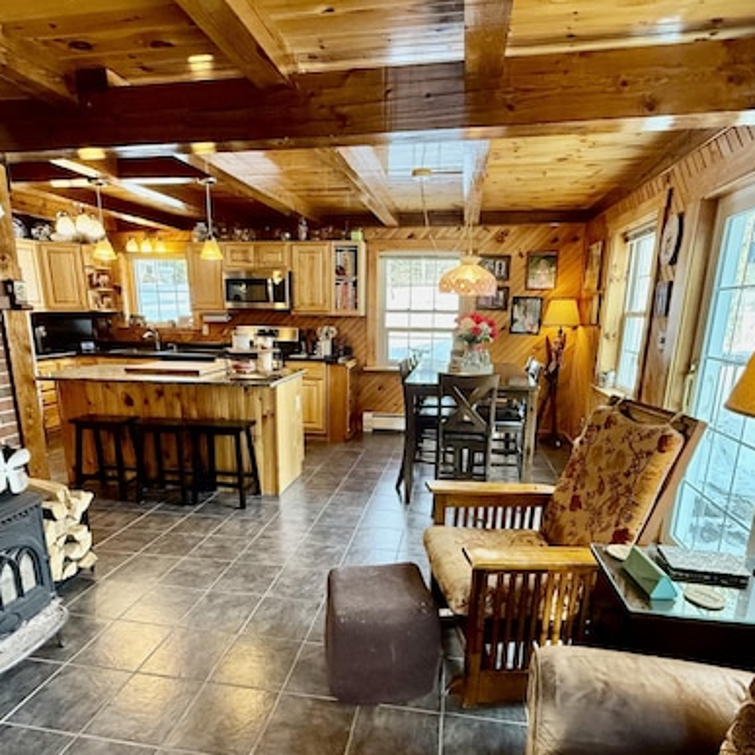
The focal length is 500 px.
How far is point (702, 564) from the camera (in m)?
1.466
